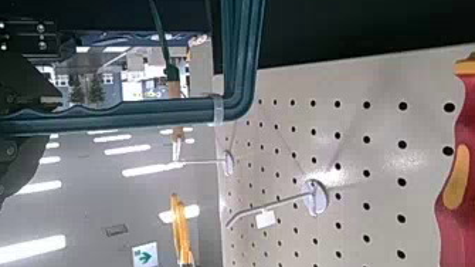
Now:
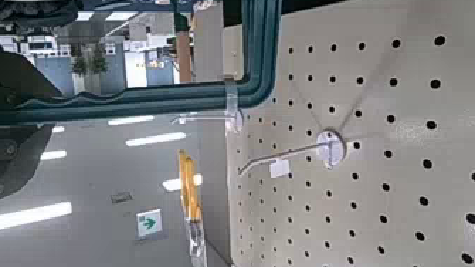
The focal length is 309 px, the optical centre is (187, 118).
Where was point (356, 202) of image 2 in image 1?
[341, 251]
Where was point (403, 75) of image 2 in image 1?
[374, 134]
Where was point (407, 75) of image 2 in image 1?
[378, 135]
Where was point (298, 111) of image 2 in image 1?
[284, 159]
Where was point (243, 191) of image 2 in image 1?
[235, 233]
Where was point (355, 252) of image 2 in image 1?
out of view
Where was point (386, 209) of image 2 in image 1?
[368, 260]
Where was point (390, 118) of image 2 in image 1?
[366, 172]
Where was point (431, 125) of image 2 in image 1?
[402, 182]
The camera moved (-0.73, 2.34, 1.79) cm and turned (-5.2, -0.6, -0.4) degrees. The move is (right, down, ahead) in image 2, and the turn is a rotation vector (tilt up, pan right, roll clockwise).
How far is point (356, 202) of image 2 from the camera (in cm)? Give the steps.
Same point in image 1: (341, 251)
Lens distortion: small
Without the rotation = (341, 251) rotated by (5.2, 0.6, 0.4) degrees = (339, 221)
Parallax in y = 221 − 202 = 19 px
Pixels from centre = 221 − 118 = 103 px
Depth = (focal length × move down − pixels from centre × move ahead) ÷ parallax = (309 × 2.34 − 103 × 1.79) ÷ 19 = (723.06 − 184.37) ÷ 19 = 538.69 ÷ 19 = 28.4 cm
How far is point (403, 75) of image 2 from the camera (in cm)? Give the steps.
Same point in image 1: (374, 134)
Lens distortion: small
Without the rotation = (374, 134) rotated by (5.2, 0.6, 0.4) degrees = (378, 107)
Parallax in y = 107 − 75 = 32 px
Pixels from centre = 107 − 118 = -11 px
Depth = (focal length × move down − pixels from centre × move ahead) ÷ parallax = (309 × 2.34 − (-11) × 1.79) ÷ 32 = (723.06 − (-19.69)) ÷ 32 = 742.75 ÷ 32 = 23.2 cm
